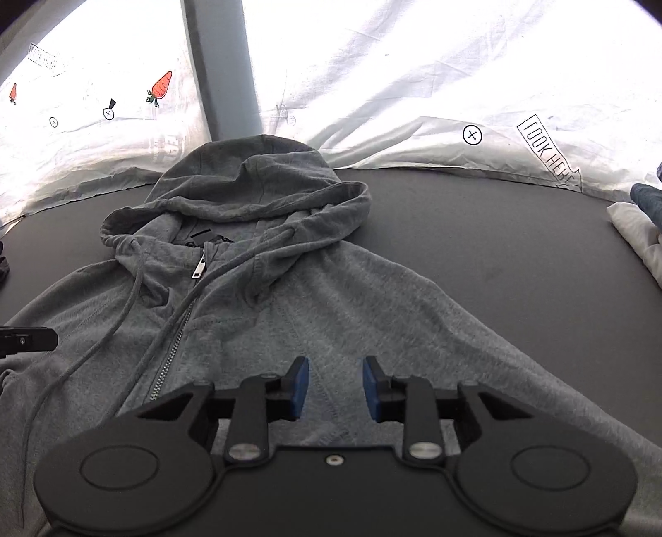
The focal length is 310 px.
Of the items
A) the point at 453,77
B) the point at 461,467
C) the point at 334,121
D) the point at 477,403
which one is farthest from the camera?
the point at 334,121

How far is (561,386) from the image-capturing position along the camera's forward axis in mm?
146

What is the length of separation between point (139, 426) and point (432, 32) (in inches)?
15.67

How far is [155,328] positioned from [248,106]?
0.299m

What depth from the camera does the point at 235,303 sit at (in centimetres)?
20.0

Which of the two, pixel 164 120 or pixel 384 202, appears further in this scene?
pixel 164 120

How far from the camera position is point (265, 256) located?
204mm

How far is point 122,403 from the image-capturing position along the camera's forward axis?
0.513 feet

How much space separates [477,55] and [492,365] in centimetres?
33.6

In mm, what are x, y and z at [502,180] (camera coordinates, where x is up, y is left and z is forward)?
(138, -213, 342)

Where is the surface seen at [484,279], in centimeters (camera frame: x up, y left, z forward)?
(0.6, -11.6, 22.6)

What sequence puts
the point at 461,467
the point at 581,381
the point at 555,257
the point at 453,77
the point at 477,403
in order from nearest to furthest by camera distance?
1. the point at 461,467
2. the point at 477,403
3. the point at 581,381
4. the point at 555,257
5. the point at 453,77

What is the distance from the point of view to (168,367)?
17.4cm

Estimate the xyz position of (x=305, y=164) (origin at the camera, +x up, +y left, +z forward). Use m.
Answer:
(0.130, 0.035, 0.311)

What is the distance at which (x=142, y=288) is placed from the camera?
0.216m

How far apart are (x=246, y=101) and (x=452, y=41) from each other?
262 millimetres

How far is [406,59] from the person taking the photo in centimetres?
27.6

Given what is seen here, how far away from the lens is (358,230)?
0.904ft

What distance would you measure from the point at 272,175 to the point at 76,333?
0.242 metres

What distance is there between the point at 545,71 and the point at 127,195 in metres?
0.621

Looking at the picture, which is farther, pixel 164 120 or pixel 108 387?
pixel 164 120

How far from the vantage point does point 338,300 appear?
0.680 ft

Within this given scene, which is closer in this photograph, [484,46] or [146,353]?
[146,353]
